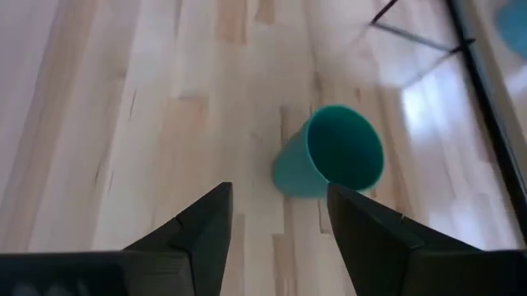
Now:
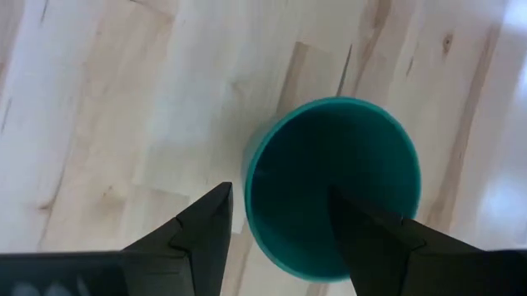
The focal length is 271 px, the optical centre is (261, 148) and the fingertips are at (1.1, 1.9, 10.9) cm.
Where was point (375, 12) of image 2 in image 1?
[315, 82]
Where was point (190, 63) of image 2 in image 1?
[223, 128]
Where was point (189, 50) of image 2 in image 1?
[220, 120]
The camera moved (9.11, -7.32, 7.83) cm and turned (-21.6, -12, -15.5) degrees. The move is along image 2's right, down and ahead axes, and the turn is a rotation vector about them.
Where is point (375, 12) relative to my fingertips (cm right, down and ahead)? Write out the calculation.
Match in image 1: (315, 82)
Lens distortion: small
Without the rotation = (315, 82) rotated by (21.6, 12, 15.5) degrees = (431, -22)
Shift in x = 431 - 375 = 56 px
Pixels from centre = 431 - 261 = 170 px
Depth = (focal length × move right - pixels from centre × move ahead) / shift = (271 × 9.11 - 170 × 7.83) / 56 = (2468.81 - 1331.1) / 56 = 1137.71 / 56 = 20.3 cm
Right of the camera ≈ 8.7 cm
Down from the camera ≈ -10.3 cm
From the fingertips = (right, down, depth) - fingertips = (8.7, -10.3, 20.3) - (1.1, 1.9, 10.9) = (7.6, -12.2, 9.4) cm
Between the fingers? no
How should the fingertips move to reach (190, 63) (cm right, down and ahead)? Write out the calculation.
Match in image 1: (223, 128)
Lens distortion: small
Without the rotation = (223, 128) rotated by (21.6, 12, 15.5) degrees = (301, 15)
Shift in x = 301 - 190 = 111 px
Pixels from centre = 301 - 261 = 40 px
Depth = (focal length × move right - pixels from centre × move ahead) / shift = (271 × 9.11 - 40 × 7.83) / 111 = (2468.81 - 313.2) / 111 = 2155.61 / 111 = 19.4 cm
Right of the camera = (x - centre x) × depth / focal length = (190 - 261) × 19.4 / 271 = -5.1 cm
Down from the camera = (y - centre y) × depth / focal length = (63 - 148) × 19.4 / 271 = -6.1 cm
From the fingertips = (right, down, depth) - fingertips = (-5.1, -6.1, 19.4) - (1.1, 1.9, 10.9) = (-6.2, -8.0, 8.5) cm
Between the fingers? no
